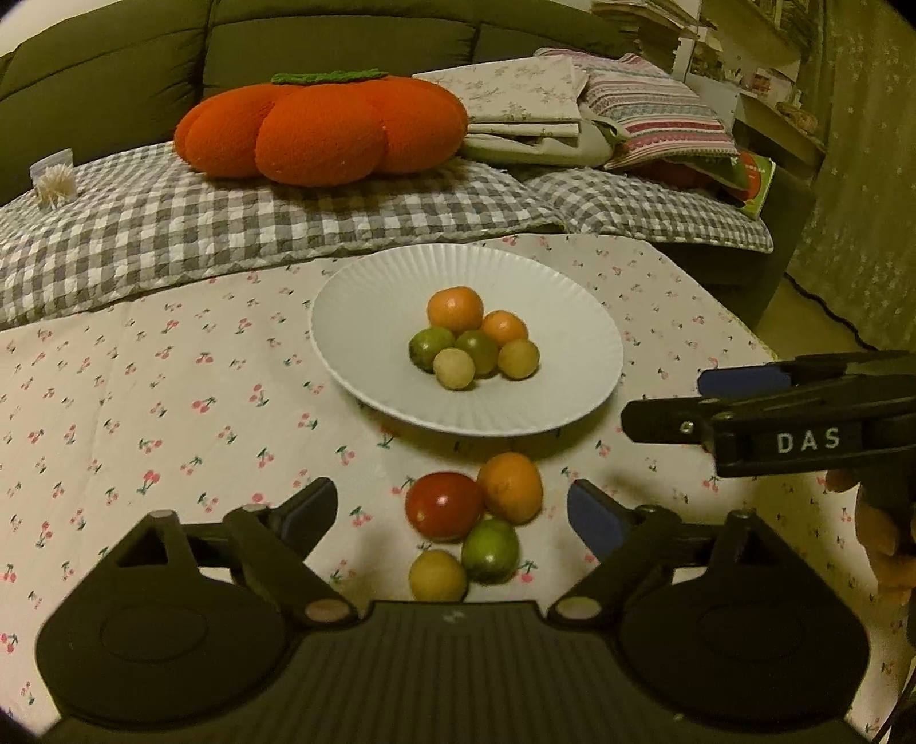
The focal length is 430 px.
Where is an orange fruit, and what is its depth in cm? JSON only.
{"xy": [510, 487], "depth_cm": 20.1}
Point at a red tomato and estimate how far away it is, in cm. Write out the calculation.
Pixel: (444, 507)
Edges: (414, 483), (473, 527)
Size in pixels = √((473 - 414)² + (527 - 483)²) = 74 px
Real size ≈ 3.5 cm
Distance = focal length · real size / size in pixels = 430 · 3.5 / 74 = 20.3 cm
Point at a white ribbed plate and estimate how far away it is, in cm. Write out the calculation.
Pixel: (367, 321)
Edges: (312, 307), (621, 373)
Size in pixels = √((621 - 312)² + (373 - 307)²) = 316 px
Real size ≈ 20.4 cm
Distance = focal length · real size / size in pixels = 430 · 20.4 / 316 = 27.8 cm
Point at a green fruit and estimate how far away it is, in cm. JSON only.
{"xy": [490, 550], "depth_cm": 18.1}
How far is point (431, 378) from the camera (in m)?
0.279
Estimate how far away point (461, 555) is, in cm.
18.7
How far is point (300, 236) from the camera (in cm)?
36.9
